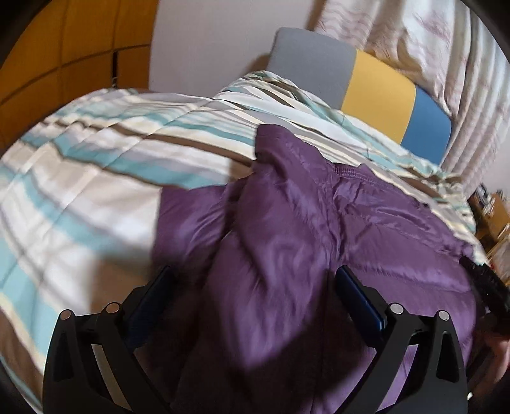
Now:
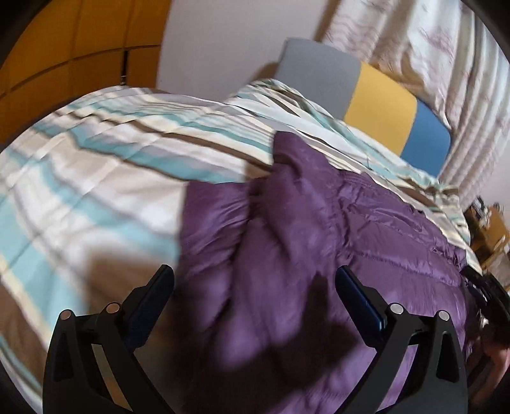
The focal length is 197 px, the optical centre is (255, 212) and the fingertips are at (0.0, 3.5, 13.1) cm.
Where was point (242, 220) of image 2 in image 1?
[217, 235]
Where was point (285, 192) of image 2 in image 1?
[265, 200]
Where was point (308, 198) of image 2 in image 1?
[293, 205]
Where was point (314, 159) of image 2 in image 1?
[304, 155]
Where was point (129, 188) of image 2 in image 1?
[106, 198]
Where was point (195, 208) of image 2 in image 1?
[168, 220]
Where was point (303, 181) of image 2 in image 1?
[289, 183]
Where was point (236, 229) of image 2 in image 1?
[210, 247]
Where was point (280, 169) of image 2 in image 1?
[262, 170]
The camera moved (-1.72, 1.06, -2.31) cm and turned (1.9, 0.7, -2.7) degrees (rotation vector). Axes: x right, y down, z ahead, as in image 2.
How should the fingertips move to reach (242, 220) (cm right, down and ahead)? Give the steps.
Same point in image 1: (217, 235)
Lens distortion: small
Without the rotation = (217, 235) rotated by (-1.9, -0.7, 2.7) degrees = (213, 240)
Parallax in x = 213 - 242 = -29 px
Pixels from centre = 213 - 255 = -42 px
Depth = (focal length * move right - pixels from centre * move ahead) / parallax = (197 * (-1.72) - (-42) * (-2.31)) / (-29) = (-338.84 - 97.02) / (-29) = -435.86 / (-29) = 15.0 cm
Right of the camera = (x - centre x) * depth / focal length = (242 - 255) * 15.0 / 197 = -1.0 cm
Down from the camera = (y - centre y) * depth / focal length = (220 - 212) * 15.0 / 197 = 0.6 cm
Offset = (right, down, depth) - fingertips = (-1.0, 0.6, 15.0) - (0.0, 3.5, 13.1) = (-1.0, -2.9, 1.9) cm
Would the fingertips close on that exact spot? no
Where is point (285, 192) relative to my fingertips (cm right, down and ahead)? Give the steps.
Same point in image 1: (265, 200)
Lens distortion: small
Without the rotation = (265, 200) rotated by (-1.9, -0.7, 2.7) degrees = (263, 207)
Parallax in x = 263 - 285 = -22 px
Pixels from centre = 263 - 255 = 8 px
Depth = (focal length * move right - pixels from centre * move ahead) / parallax = (197 * (-1.72) - 8 * (-2.31)) / (-22) = (-338.84 - (-18.48)) / (-22) = -320.36 / (-22) = 14.6 cm
Right of the camera = (x - centre x) * depth / focal length = (285 - 255) * 14.6 / 197 = 2.2 cm
Down from the camera = (y - centre y) * depth / focal length = (192 - 212) * 14.6 / 197 = -1.5 cm
Offset = (right, down, depth) - fingertips = (2.2, -1.5, 14.6) - (0.0, 3.5, 13.1) = (2.2, -5.0, 1.5) cm
Would the fingertips close on that exact spot? no
